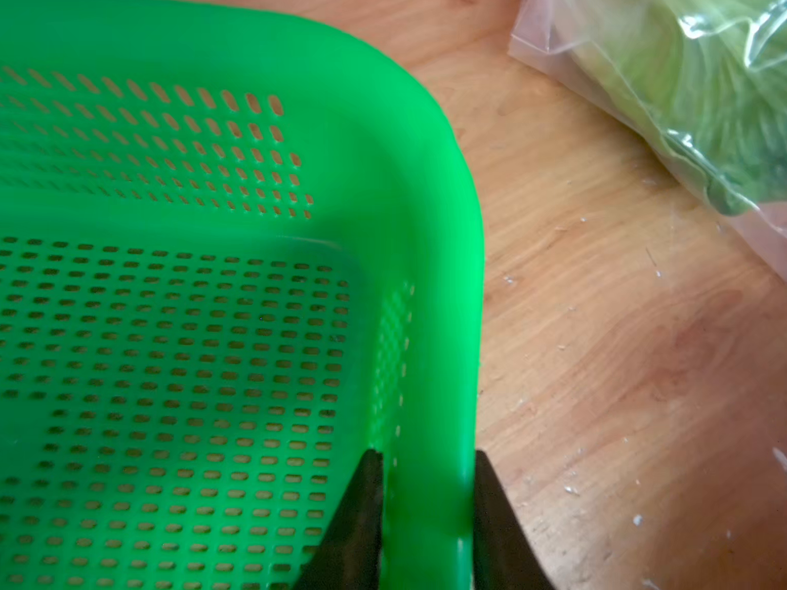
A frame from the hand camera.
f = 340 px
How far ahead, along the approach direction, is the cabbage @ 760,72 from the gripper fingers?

9.6 centimetres

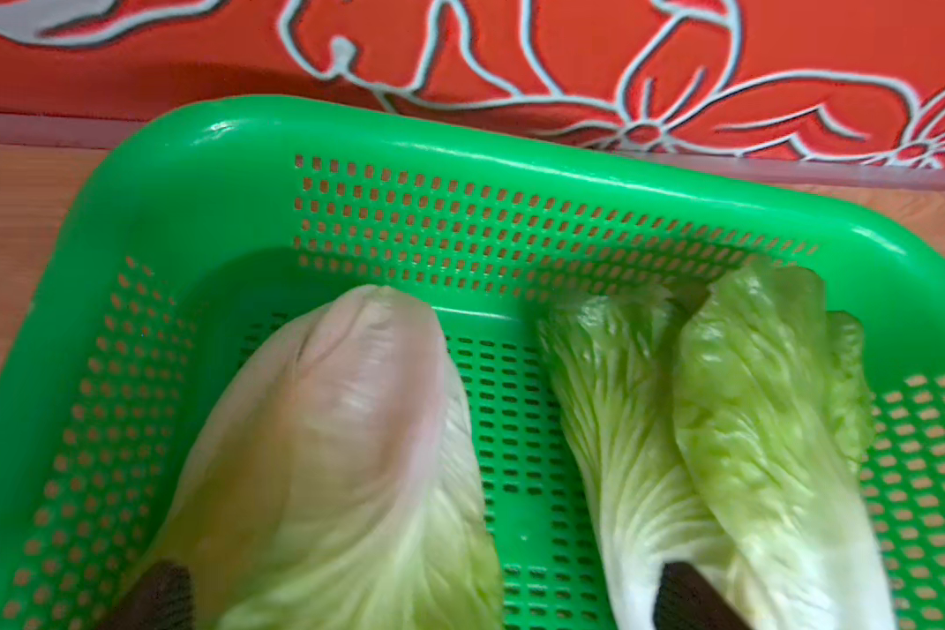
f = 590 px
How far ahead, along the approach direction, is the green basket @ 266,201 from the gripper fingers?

17.2 centimetres

